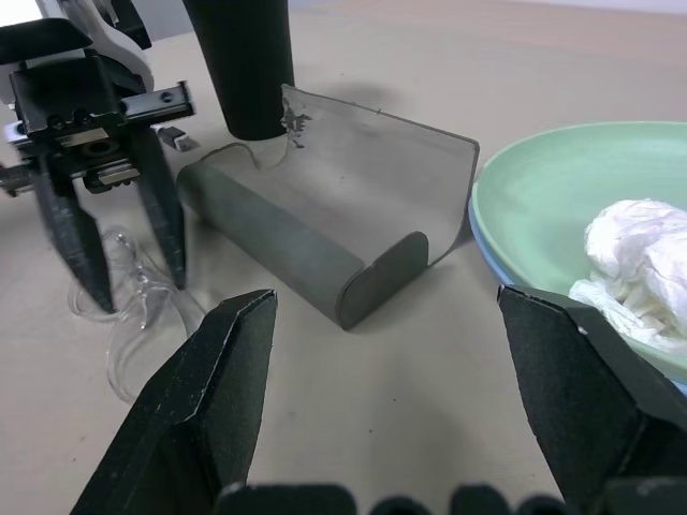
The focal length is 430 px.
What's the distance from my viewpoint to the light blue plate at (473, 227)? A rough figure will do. 17 centimetres.
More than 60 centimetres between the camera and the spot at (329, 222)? No.
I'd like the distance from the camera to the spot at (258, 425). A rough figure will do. 9 centimetres.
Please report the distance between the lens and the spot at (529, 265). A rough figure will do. 18 centimetres.
